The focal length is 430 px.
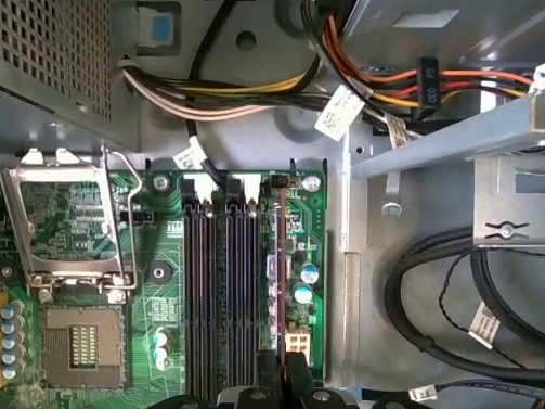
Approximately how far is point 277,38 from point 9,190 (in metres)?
0.145

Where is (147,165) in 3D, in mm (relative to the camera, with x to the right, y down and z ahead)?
(-63, -19, 214)

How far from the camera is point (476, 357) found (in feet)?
0.733

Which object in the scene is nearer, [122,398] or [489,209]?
[489,209]

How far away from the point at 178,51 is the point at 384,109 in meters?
0.105

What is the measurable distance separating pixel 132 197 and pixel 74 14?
0.075m

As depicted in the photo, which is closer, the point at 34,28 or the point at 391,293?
the point at 34,28

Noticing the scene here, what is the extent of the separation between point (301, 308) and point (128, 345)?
0.288 feet

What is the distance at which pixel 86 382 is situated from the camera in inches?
7.93

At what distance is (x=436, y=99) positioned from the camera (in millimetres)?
184

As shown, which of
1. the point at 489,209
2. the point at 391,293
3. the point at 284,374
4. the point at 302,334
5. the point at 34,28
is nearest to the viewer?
the point at 34,28

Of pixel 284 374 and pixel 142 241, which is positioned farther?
pixel 142 241

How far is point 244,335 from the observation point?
201 mm

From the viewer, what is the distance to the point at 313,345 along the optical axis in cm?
20.9

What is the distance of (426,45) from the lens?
175 millimetres

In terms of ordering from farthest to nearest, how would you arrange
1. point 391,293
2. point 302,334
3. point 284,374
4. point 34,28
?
1. point 391,293
2. point 302,334
3. point 284,374
4. point 34,28

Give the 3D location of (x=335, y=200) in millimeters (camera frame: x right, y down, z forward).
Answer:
(31, -2, 218)

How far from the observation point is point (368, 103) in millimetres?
176

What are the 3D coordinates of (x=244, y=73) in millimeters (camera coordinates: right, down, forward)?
(-14, -65, 217)

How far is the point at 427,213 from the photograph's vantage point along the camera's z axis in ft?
0.737

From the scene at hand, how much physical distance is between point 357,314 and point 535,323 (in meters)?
0.093

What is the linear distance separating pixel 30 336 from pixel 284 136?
0.161 m

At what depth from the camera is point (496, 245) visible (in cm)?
16.9
